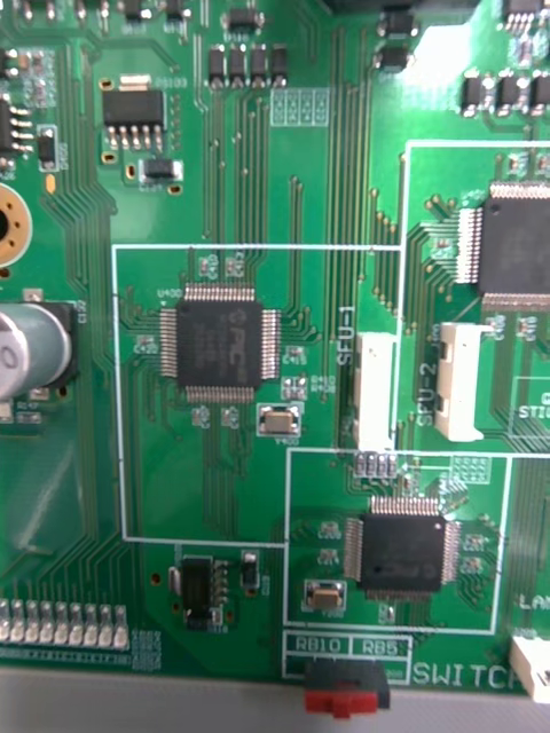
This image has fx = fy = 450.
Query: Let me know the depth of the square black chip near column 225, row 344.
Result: 5.2 centimetres
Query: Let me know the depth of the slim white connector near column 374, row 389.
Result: 5.1 centimetres
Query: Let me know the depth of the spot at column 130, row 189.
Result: 5.1 centimetres
